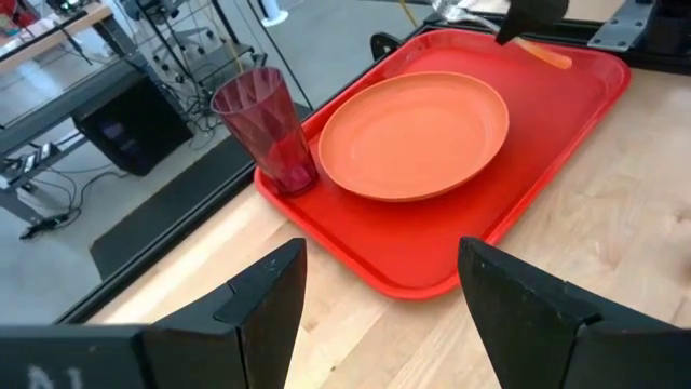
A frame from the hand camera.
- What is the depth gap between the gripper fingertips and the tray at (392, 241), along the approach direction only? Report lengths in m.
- 0.263 meters
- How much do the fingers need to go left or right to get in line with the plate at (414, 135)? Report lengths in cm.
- right 8.2 centimeters
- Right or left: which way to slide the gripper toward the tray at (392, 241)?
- right
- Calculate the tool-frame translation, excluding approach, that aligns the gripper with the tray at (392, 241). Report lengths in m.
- right 0.039 meters, down 0.128 meters
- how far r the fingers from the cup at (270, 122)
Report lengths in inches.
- 12.7 inches
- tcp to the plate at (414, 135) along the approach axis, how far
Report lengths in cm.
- 40.3 centimeters
